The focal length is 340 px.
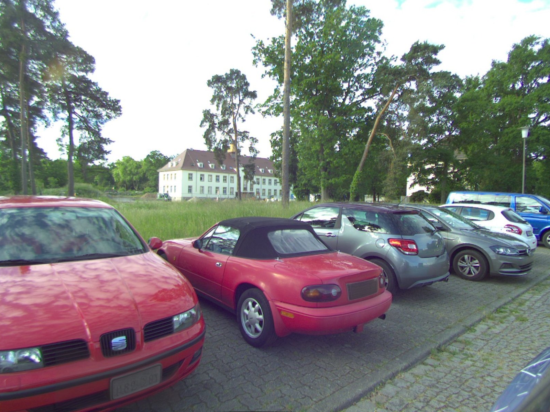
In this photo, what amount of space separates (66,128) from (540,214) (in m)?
41.4

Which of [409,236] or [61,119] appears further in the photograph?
[61,119]

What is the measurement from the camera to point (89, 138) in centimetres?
4208

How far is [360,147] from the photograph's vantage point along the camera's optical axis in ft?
144

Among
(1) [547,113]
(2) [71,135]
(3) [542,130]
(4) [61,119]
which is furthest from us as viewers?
(1) [547,113]

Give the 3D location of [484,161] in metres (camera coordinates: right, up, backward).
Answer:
(29.09, 5.91, -48.99)

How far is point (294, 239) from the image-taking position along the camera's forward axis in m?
4.18

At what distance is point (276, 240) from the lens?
4091 mm

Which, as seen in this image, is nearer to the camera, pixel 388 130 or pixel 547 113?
pixel 388 130

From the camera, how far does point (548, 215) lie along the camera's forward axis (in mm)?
12803

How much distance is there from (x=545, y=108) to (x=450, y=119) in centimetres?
1316

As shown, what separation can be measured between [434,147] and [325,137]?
52.9 ft

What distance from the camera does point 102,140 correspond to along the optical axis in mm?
42465

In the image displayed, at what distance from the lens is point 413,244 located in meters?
5.38

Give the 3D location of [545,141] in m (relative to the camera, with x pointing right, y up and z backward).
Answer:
(37.76, 8.68, -49.70)

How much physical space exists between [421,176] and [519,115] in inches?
917

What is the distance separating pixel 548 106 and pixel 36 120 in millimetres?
68672

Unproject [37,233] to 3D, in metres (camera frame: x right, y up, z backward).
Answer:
(-3.10, -0.35, -4.30)

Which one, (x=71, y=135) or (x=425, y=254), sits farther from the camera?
(x=71, y=135)

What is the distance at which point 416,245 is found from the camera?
5.21 m

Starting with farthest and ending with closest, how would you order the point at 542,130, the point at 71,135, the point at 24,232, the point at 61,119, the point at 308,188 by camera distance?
the point at 308,188
the point at 542,130
the point at 71,135
the point at 61,119
the point at 24,232

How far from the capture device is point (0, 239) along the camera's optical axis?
3.44 m

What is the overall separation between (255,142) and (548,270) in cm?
4998
